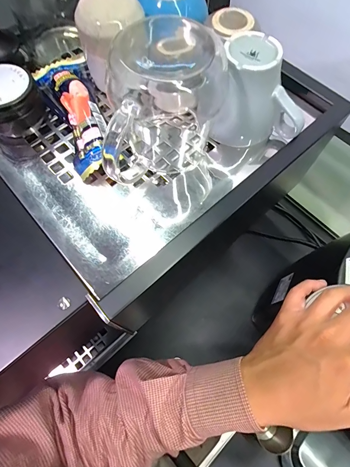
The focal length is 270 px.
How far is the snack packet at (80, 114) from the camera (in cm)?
27.5
